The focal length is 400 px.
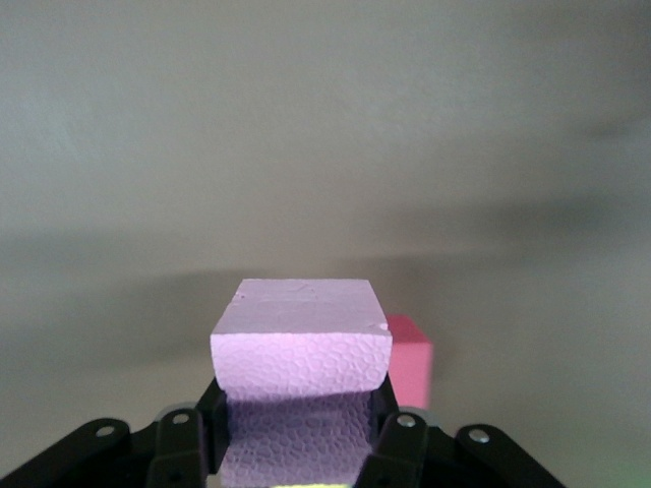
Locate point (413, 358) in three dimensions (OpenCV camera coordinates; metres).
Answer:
(0.064, 0.083, 0.296)

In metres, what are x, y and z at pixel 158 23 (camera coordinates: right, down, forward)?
(-0.122, -0.161, 0.280)

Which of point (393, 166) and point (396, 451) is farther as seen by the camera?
point (393, 166)

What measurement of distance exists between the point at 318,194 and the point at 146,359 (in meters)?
0.200

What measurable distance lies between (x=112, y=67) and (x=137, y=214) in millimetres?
107

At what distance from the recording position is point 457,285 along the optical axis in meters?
0.351

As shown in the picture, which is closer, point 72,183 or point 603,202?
point 72,183

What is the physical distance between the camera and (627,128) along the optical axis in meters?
0.338

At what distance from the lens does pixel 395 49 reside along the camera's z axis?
302 millimetres

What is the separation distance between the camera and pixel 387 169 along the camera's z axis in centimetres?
32.1

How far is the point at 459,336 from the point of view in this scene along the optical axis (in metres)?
0.361

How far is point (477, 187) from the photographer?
0.333 m

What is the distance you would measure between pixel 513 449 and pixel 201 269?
0.268 meters

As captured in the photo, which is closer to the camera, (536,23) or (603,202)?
(536,23)

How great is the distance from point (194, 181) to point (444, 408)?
0.305 m

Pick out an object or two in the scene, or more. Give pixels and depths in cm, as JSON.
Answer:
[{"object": "pink block", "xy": [301, 347], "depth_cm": 13.3}]

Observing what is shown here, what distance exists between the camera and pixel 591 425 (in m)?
0.403

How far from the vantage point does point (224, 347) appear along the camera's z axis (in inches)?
5.18
